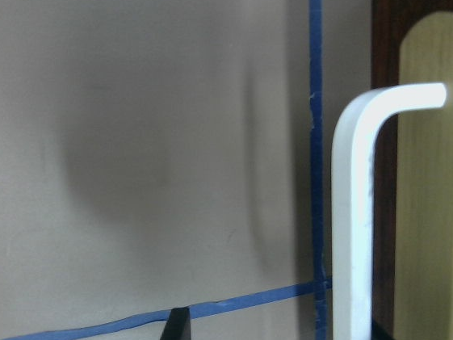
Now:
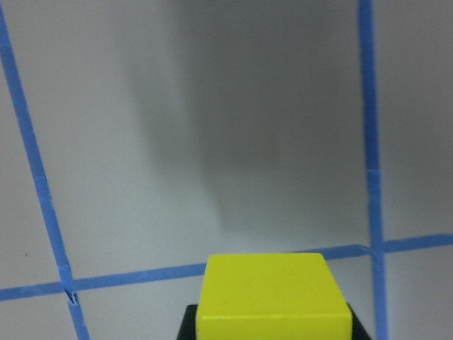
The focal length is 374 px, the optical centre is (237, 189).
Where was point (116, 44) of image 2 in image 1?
out of view
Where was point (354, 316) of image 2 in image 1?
on the gripper
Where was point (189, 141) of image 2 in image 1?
out of view
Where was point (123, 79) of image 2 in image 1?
out of view
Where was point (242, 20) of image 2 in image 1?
out of view
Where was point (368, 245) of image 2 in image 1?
out of view
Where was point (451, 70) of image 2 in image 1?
[38, 150]
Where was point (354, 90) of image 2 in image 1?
out of view
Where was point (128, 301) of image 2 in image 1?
out of view
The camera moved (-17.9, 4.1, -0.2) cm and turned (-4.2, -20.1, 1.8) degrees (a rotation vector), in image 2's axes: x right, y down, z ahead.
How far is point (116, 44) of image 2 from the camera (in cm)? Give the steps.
In image 1: out of view, so can't triangulate
Depth: about 25.1 cm
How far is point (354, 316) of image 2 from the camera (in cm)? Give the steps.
In image 1: it moves with the camera, so can't triangulate
Depth: about 13.8 cm
